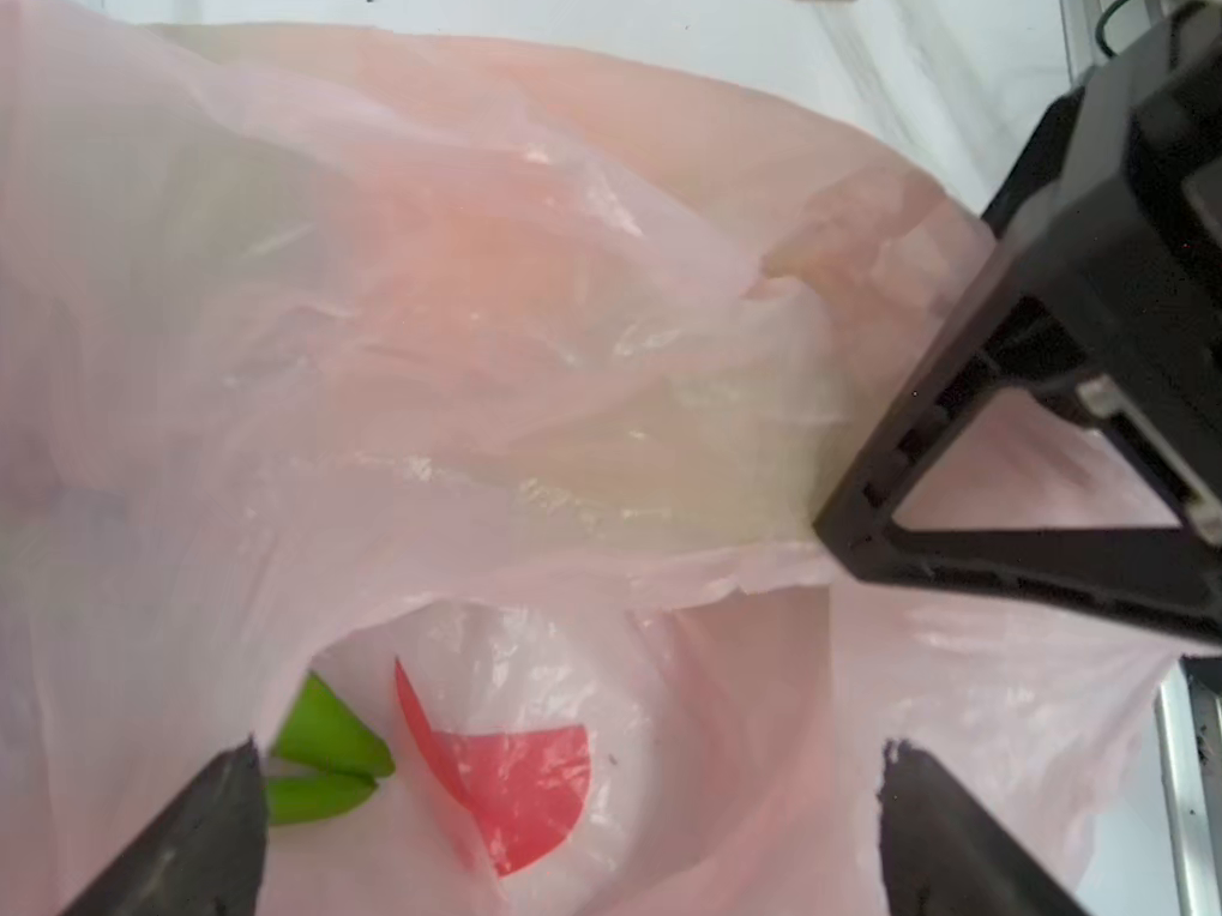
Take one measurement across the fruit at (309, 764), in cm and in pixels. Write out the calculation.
Real size: about 2.1 cm
Opposite edges: (279, 734), (354, 809)
Size in the image = sqrt((354 - 279)^2 + (809 - 734)^2) = 106 px
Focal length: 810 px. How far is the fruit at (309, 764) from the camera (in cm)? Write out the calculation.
Depth = focal length * real size / size in the image = 810 * 2.1 / 106 = 16.0 cm
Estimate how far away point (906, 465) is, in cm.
13.2
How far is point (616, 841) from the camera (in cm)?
16.8
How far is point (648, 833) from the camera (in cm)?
16.9
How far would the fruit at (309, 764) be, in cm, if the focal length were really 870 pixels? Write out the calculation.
Depth = focal length * real size / size in the image = 870 * 2.1 / 106 = 17.2 cm
